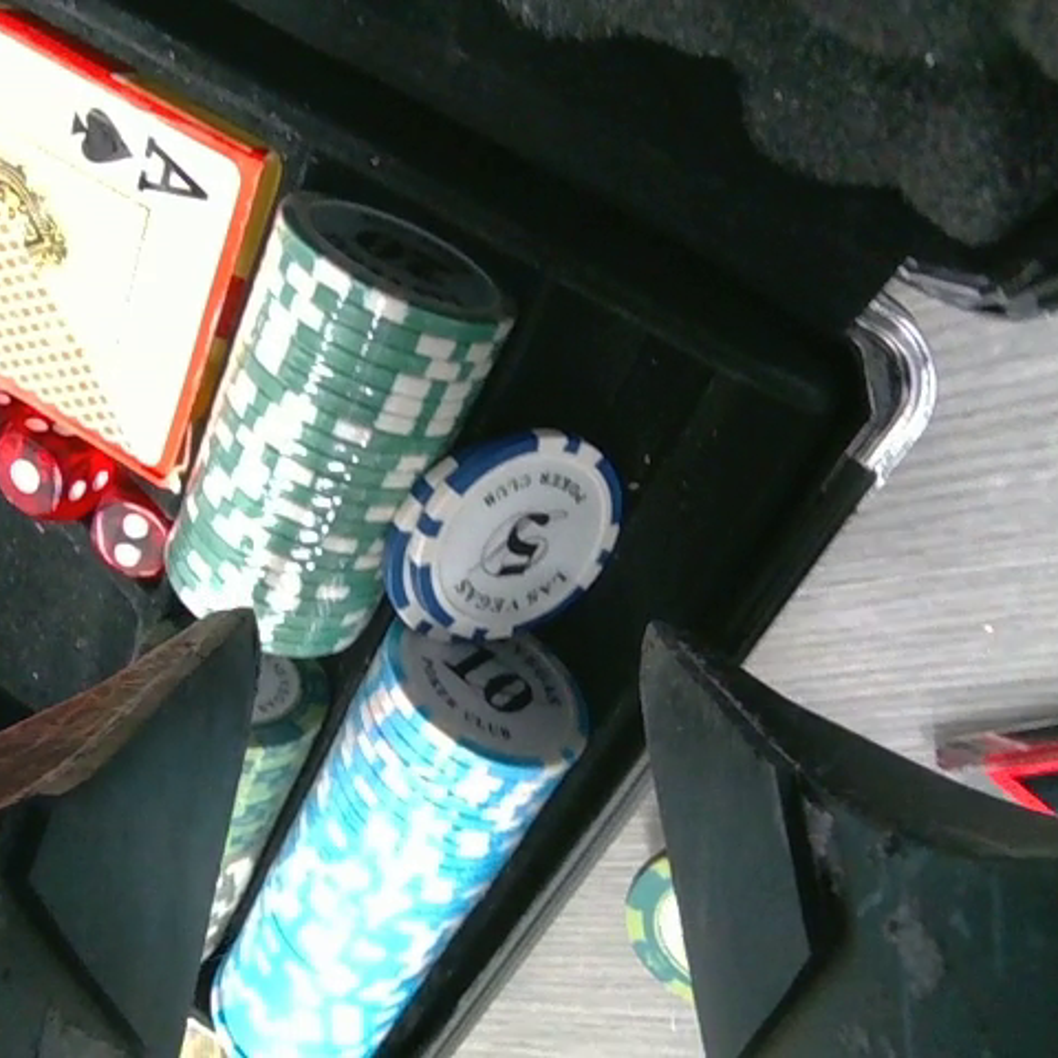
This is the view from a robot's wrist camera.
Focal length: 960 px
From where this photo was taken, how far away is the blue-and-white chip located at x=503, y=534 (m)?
The blue-and-white chip located at x=503, y=534 sits about 0.160 meters away.
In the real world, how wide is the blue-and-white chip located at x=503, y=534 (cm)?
roughly 4.5 centimeters
